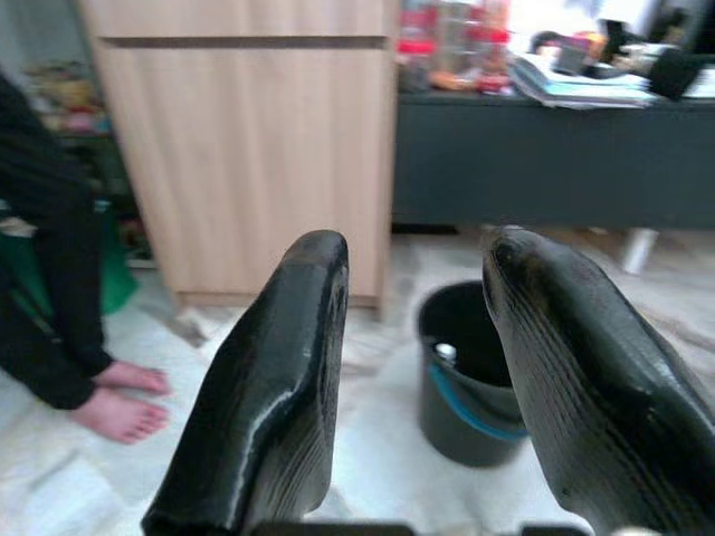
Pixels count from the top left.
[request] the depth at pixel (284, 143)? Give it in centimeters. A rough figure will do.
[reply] 92 centimetres.
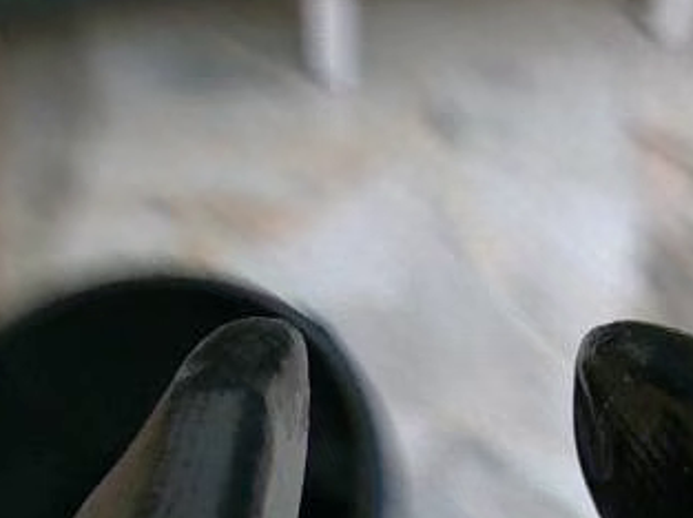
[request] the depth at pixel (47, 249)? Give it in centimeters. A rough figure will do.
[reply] 87 centimetres.
